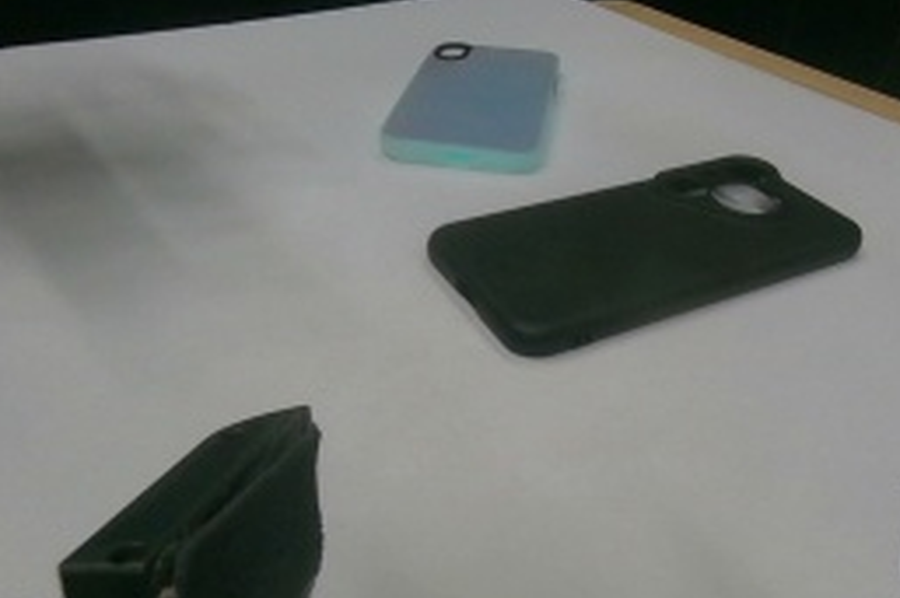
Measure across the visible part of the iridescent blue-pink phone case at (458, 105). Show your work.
Physical size: about 7.5 cm
Opposite edges: (400, 100), (550, 115)
Size in pixels = sqrt((550 - 400)^2 + (115 - 100)^2) = 151 px
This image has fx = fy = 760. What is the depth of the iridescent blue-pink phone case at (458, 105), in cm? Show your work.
Distance from the camera = focal length * physical size / size in pixels = 760 * 7.5 / 151 = 37.7 cm
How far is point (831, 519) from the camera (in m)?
0.204
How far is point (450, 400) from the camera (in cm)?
22.9
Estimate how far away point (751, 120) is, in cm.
41.1
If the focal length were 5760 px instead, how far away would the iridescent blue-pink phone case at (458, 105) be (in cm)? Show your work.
Distance from the camera = focal length * physical size / size in pixels = 5760 * 7.5 / 151 = 286.1 cm
